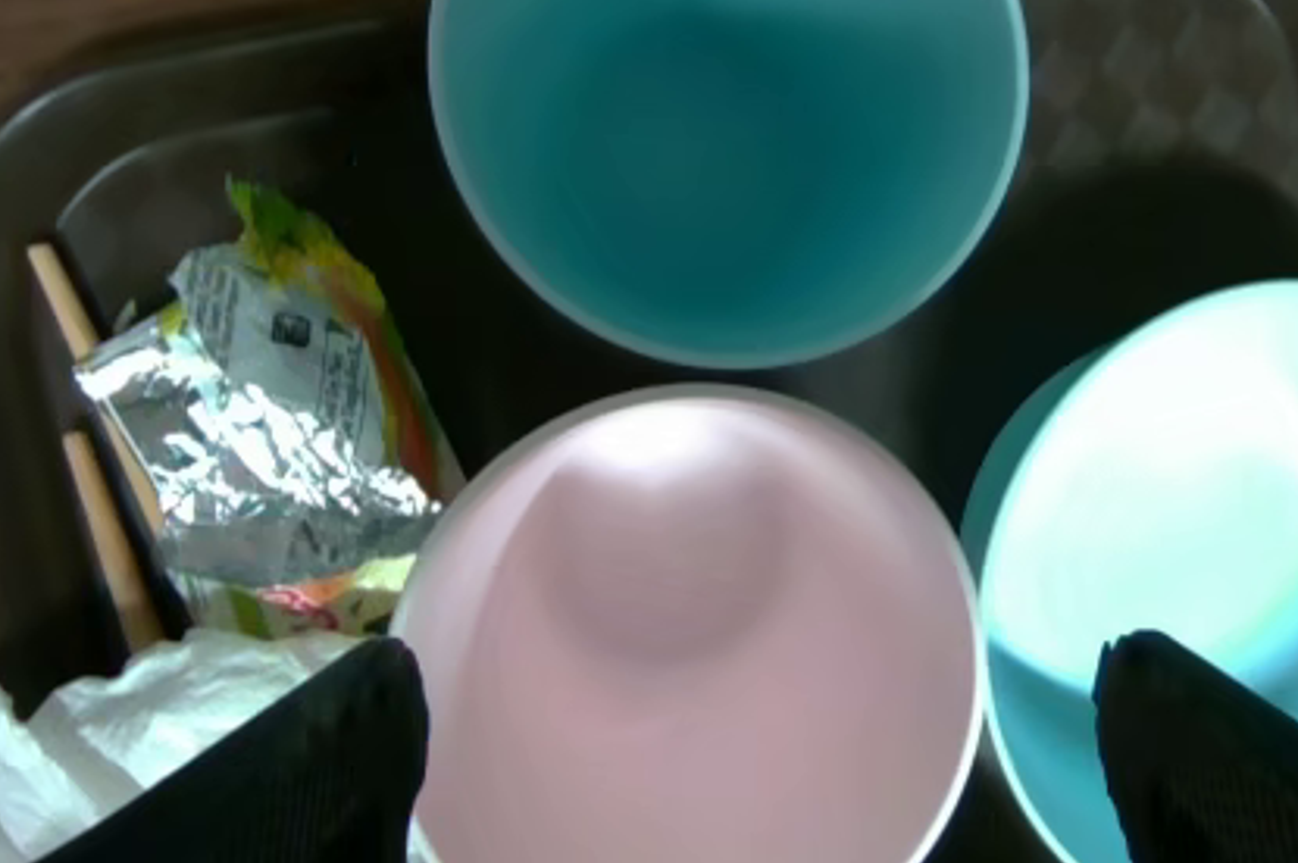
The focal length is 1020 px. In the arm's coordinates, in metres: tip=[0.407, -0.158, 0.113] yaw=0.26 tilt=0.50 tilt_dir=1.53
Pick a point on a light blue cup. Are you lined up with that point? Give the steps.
Light blue cup: pixel (733, 45)
Spot straight below the gripper: (671, 505)
Gap right in the image: about 0.010 m
Gap up in the image: about 0.092 m
Image right, in the arm's axes = (cos(yaw), sin(yaw)) = (cos(0.26), sin(0.26)) = (0.966, 0.257)
Image up, in the arm's axes = (-sin(yaw), cos(yaw)) = (-0.257, 0.966)
Move = gap right * image right + gap up * image up = 0.010 * (0.966, 0.257) + 0.092 * (-0.257, 0.966) = (-0.014, 0.091) m
Goal = tip + move = (0.407, -0.158) + (-0.014, 0.091) = (0.393, -0.067) m
Distance to move = sqrt((-0.014)^2 + 0.091^2) = 0.092 m
Lined up (within 0.02 m)? 0.092 >= 0.02, so no
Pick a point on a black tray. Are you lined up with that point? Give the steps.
Black tray: pixel (1218, 161)
Spot straight below the gripper: (671, 505)
Gap right in the image: about 0.121 m
Gap up in the image: about 0.075 m
Image right, in the arm's axes = (cos(yaw), sin(yaw)) = (cos(0.26), sin(0.26)) = (0.966, 0.257)
Image up, in the arm's axes = (-sin(yaw), cos(yaw)) = (-0.257, 0.966)
Move = gap right * image right + gap up * image up = 0.121 * (0.966, 0.257) + 0.075 * (-0.257, 0.966) = (0.098, 0.104) m
Goal = tip + move = (0.407, -0.158) + (0.098, 0.104) = (0.505, -0.054) m
Distance to move = sqrt(0.098^2 + 0.104^2) = 0.143 m
Lined up (within 0.02 m)? 0.143 >= 0.02, so no
